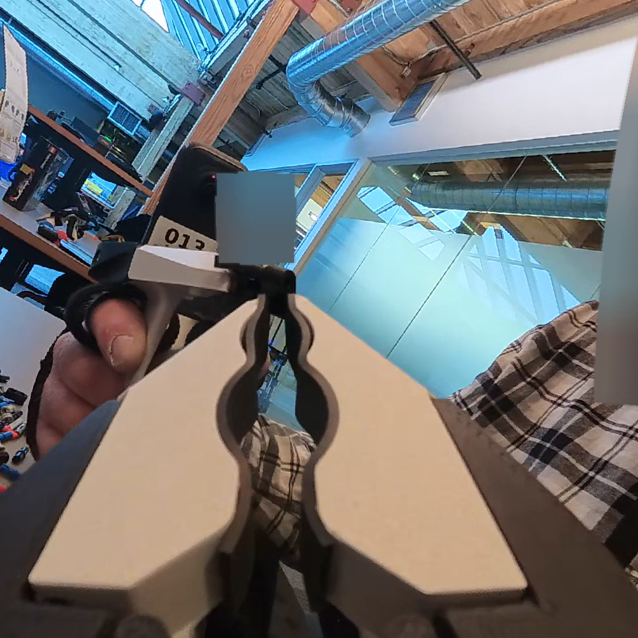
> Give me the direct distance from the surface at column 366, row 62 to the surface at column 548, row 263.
About 2.31 metres
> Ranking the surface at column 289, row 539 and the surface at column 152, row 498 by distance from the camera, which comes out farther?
The surface at column 289, row 539
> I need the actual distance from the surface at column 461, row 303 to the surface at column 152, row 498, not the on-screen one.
About 3.23 metres
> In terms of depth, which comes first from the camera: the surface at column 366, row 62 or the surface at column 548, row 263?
The surface at column 548, row 263
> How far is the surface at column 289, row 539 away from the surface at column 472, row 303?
About 2.94 metres
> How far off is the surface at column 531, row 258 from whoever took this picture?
About 3.27 metres
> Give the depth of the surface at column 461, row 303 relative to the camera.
About 3.18 metres
